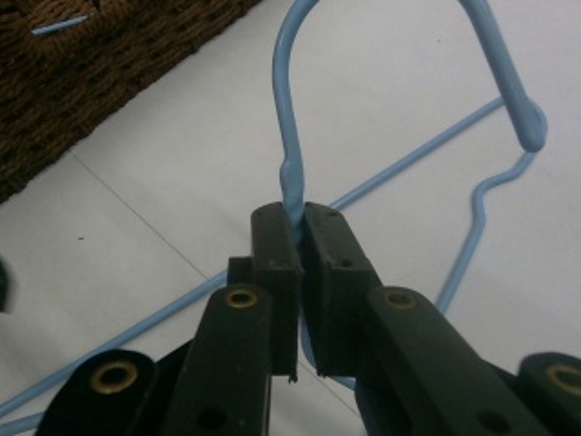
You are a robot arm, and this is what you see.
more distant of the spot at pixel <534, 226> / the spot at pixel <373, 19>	the spot at pixel <373, 19>
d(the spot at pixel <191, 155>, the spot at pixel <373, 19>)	164 mm
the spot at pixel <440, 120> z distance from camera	235 mm
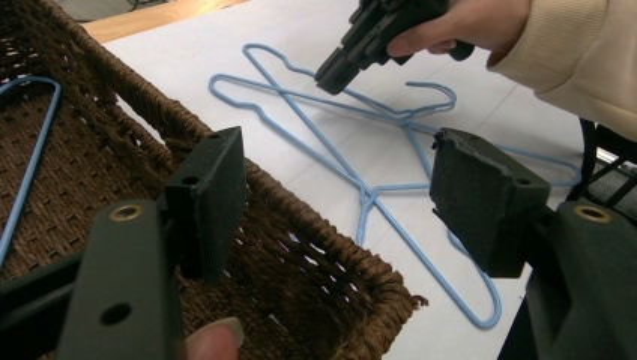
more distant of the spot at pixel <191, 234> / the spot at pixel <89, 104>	the spot at pixel <89, 104>
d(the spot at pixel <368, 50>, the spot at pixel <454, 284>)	203 mm
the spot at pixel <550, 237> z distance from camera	72 mm
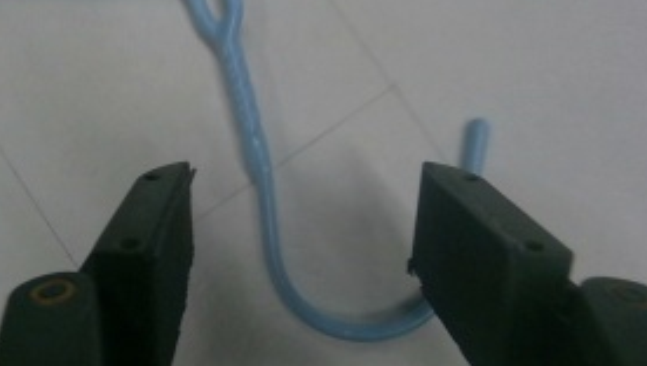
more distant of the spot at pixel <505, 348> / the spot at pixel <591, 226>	the spot at pixel <591, 226>
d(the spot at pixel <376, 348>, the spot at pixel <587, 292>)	69 mm
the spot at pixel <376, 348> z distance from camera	130 mm
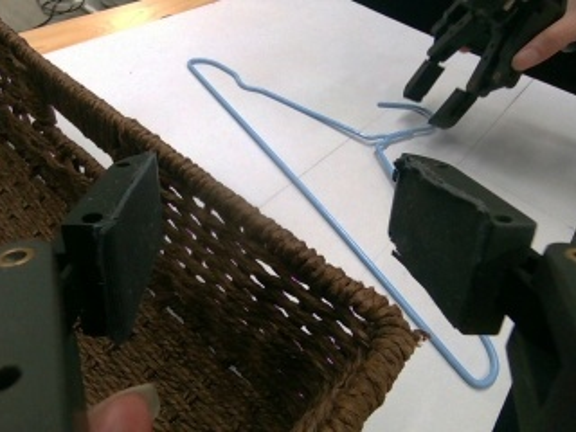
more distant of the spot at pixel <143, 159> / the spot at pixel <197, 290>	the spot at pixel <197, 290>
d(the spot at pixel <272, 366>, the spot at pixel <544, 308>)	136 mm
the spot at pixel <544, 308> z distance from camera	71 mm
